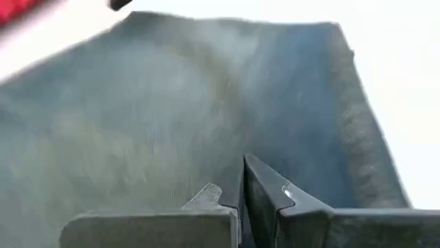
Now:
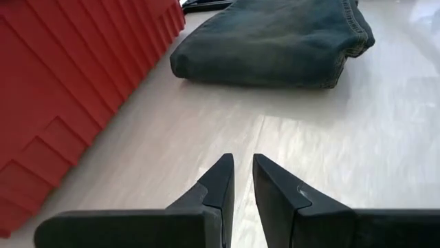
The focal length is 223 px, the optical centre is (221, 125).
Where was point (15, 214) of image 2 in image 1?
out of view
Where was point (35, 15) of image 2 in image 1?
out of view
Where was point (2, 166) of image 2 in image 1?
out of view
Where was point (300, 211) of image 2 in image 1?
on the gripper
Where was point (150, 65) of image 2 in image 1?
[16, 13]
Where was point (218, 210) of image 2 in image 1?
on the gripper
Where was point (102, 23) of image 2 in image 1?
out of view
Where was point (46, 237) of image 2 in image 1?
on the gripper
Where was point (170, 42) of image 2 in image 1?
out of view
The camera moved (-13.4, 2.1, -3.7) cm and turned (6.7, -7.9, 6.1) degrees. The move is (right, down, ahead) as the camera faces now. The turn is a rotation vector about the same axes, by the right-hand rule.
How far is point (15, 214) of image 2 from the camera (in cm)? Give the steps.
Same point in image 1: out of view, so can't triangulate
Depth ≈ 23.0 cm
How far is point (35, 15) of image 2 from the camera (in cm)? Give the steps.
Same point in image 1: out of view, so can't triangulate
Depth ≈ 23.1 cm
